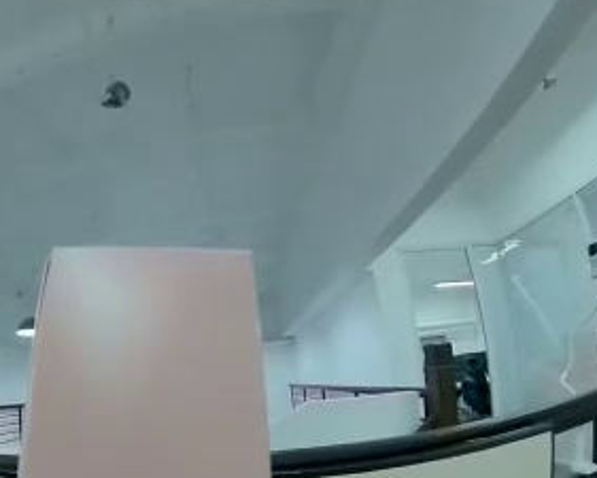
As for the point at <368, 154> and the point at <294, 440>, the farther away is the point at <368, 154>.
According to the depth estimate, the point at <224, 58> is 2.51 metres from the camera.
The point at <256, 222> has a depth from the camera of 4.94 metres.
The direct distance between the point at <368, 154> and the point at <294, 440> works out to 2.13 metres.
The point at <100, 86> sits 2.26 metres from the camera.
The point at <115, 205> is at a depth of 3.61 metres.
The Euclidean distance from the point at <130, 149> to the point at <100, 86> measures 0.81 metres.
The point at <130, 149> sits 2.98 metres from the camera.
